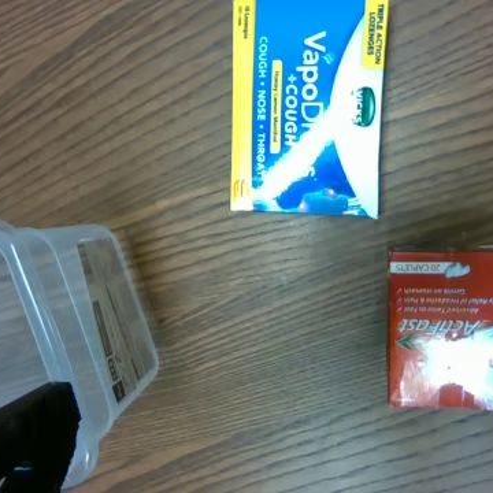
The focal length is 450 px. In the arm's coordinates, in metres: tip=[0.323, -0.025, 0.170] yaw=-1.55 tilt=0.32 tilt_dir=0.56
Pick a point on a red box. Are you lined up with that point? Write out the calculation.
Red box: pixel (458, 289)
Going straight down, the gripper lands at: (334, 257)
Error right in the picture: about 0.066 m
Error up in the picture: about -0.009 m
Picture right, in the arm's axes = (cos(yaw), sin(yaw)) = (cos(-1.55), sin(-1.55)) = (0.021, -1.000)
Picture up, in the arm's axes = (-sin(yaw), cos(yaw)) = (1.000, 0.021)
Move = error right * picture right + error up * picture up = 0.066 * (0.021, -1.000) + (-0.009) * (1.000, 0.021) = (-0.008, -0.066) m
New position = tip + move = (0.323, -0.025) + (-0.008, -0.066) = (0.315, -0.091) m
Distance to move = sqrt((-0.008)^2 + (-0.066)^2) = 0.066 m
Lined up (within 0.02 m)? 0.066 >= 0.02, so no
